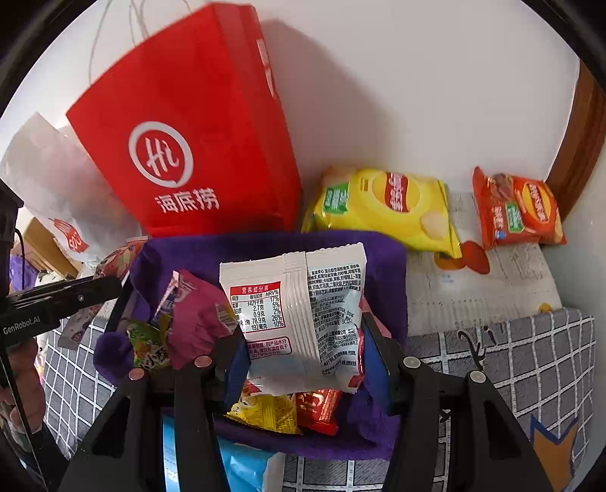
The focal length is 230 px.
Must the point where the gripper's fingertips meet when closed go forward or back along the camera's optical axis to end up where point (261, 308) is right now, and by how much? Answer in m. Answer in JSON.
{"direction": "back", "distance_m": 0.033}

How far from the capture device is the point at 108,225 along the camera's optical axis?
25.9 cm

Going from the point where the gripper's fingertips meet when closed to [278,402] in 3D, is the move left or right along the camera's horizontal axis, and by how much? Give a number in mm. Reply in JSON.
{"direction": "left", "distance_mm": 20}

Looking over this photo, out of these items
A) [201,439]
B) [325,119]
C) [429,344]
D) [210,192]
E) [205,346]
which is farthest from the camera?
[325,119]

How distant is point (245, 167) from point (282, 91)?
12.0cm

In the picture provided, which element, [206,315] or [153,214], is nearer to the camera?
[206,315]

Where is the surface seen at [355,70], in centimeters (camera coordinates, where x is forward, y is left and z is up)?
(19.5, -5.2, 20.9)

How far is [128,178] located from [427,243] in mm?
360

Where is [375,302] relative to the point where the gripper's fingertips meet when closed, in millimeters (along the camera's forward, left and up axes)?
(66, -58, -3)

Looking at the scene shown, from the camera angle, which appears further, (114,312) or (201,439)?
(114,312)

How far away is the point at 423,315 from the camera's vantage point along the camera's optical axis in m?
0.209

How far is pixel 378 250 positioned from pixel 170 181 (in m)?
0.232

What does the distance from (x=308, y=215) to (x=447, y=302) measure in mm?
183

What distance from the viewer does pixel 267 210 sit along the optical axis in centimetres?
23.7

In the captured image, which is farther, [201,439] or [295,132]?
[295,132]

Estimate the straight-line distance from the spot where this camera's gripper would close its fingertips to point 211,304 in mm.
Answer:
100

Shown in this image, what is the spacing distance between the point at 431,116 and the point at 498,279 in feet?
0.724

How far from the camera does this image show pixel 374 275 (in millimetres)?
211

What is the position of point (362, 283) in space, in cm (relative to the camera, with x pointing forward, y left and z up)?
(9.9, -2.3, -1.1)

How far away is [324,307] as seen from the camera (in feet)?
0.319

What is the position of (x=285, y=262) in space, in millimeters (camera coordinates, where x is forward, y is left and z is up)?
(104, 10, -2)

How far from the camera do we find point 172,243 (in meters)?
0.282

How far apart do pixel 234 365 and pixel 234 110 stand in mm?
170

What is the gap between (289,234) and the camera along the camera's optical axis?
0.254 metres

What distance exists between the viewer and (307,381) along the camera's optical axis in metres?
0.106

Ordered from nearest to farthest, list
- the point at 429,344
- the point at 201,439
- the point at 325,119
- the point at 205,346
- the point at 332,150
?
the point at 201,439 < the point at 205,346 < the point at 429,344 < the point at 325,119 < the point at 332,150

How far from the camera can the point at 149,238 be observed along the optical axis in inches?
11.47
